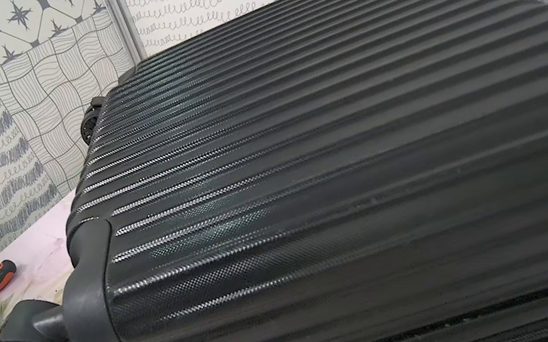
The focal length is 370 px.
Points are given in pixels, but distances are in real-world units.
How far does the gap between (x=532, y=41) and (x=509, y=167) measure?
8.8cm

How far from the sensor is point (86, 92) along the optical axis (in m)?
0.783

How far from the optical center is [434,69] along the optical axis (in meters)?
0.232

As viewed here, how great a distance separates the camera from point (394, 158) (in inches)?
7.16

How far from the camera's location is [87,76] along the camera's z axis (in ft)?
2.570

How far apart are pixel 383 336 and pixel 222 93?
190 millimetres

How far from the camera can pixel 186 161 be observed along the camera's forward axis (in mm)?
222

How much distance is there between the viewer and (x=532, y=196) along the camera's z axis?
177mm

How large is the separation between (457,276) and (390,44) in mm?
151

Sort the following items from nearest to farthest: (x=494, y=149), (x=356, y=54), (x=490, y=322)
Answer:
1. (x=494, y=149)
2. (x=490, y=322)
3. (x=356, y=54)

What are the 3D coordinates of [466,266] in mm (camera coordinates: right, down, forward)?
(82, 41, 183)

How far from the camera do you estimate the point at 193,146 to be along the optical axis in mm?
235

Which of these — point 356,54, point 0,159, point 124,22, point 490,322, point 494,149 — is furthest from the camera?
point 124,22

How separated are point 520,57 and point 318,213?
130 millimetres

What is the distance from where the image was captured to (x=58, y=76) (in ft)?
2.371

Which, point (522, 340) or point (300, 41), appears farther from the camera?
point (300, 41)

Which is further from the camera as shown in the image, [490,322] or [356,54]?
[356,54]

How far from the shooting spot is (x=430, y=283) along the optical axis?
0.606 feet

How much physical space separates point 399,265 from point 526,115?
0.077 m

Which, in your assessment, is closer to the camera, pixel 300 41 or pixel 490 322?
pixel 490 322

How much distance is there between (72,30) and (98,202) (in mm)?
690

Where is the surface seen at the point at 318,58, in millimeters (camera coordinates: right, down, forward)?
(27, -75, 289)

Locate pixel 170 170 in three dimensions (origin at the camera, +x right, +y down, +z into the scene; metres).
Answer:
(-0.065, 0.000, 0.220)
